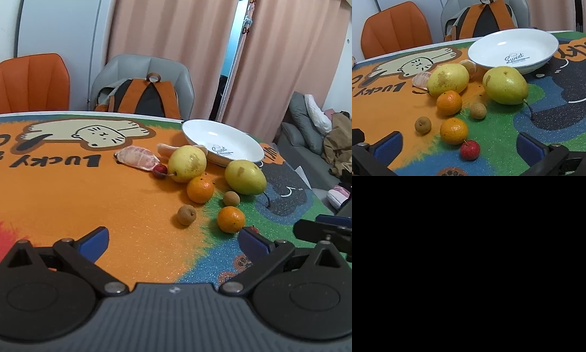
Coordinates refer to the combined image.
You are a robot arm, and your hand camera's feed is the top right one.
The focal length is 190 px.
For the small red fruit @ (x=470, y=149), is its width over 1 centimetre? Yes.
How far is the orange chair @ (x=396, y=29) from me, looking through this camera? 118 centimetres.
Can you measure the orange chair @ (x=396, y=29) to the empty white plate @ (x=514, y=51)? 97 centimetres.
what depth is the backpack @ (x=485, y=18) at 81 centimetres.
